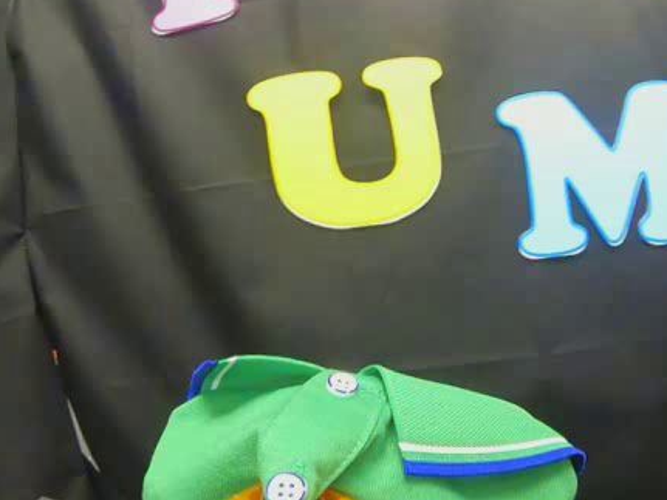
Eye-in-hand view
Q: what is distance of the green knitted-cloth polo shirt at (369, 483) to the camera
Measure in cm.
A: 12.4
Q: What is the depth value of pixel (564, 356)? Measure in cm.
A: 78.0
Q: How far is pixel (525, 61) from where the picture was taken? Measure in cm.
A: 77.0
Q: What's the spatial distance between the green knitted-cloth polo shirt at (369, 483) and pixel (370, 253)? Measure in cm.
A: 72.7
